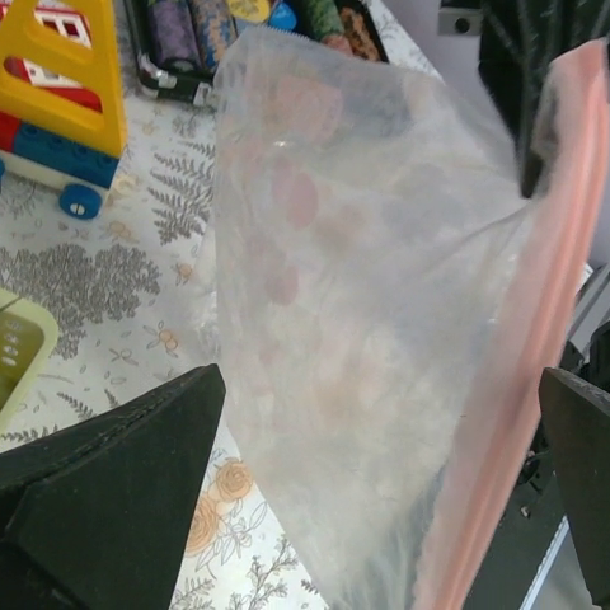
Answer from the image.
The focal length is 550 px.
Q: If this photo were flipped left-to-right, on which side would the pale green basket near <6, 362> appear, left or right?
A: Right.
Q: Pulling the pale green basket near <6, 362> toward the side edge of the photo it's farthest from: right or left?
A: Right.
